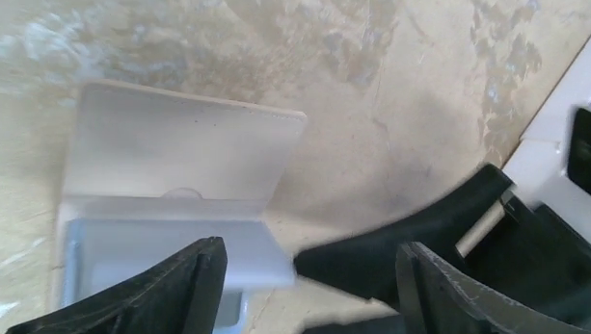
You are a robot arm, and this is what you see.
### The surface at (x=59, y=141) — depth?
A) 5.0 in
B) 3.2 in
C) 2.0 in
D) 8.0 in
D) 8.0 in

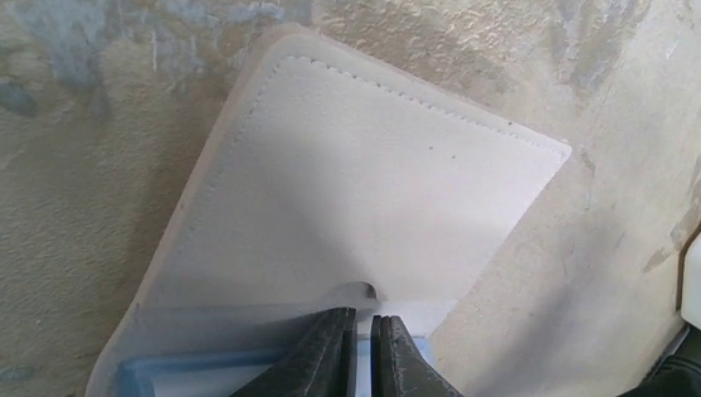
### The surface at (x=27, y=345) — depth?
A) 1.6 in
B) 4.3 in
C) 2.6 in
B) 4.3 in

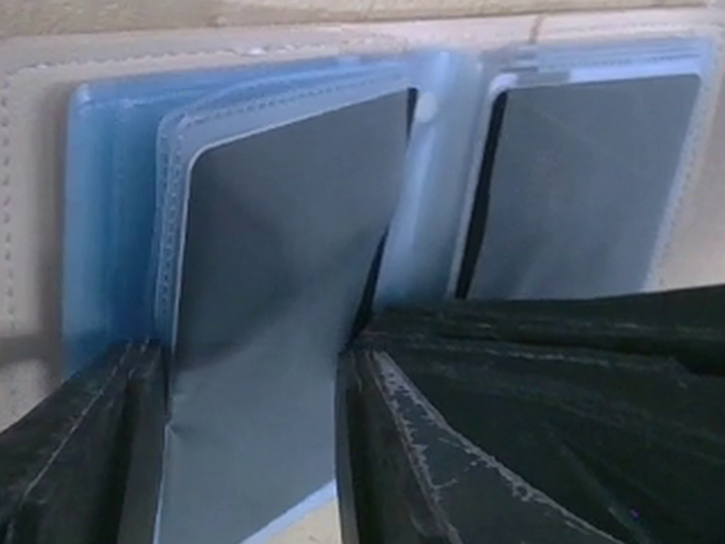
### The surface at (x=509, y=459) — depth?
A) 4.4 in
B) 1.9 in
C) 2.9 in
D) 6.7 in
D) 6.7 in

